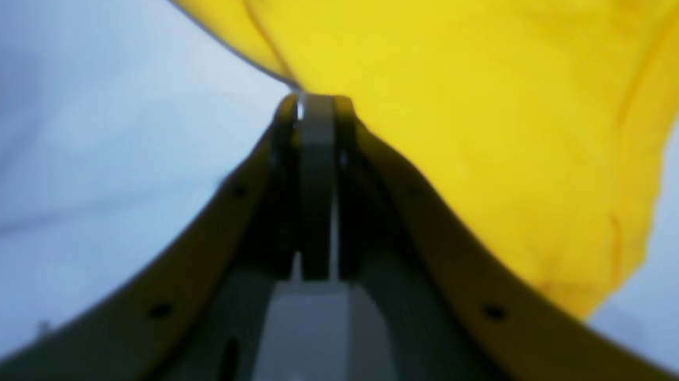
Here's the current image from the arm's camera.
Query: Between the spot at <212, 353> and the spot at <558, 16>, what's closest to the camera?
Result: the spot at <212, 353>
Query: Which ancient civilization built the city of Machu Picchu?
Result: The Inca
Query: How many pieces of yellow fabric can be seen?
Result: There appears to be one piece of yellow fabric.
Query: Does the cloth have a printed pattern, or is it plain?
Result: The cloth looks plain, with no printed pattern, just a few folds or seams.
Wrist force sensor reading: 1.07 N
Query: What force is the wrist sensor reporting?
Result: 1.07 N
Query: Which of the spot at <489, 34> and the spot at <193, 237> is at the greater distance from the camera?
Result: the spot at <489, 34>
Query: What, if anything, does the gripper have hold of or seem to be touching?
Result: The tips of the gripper are at the edge of a piece of cloth, but it isn't clear whether they are holding it.
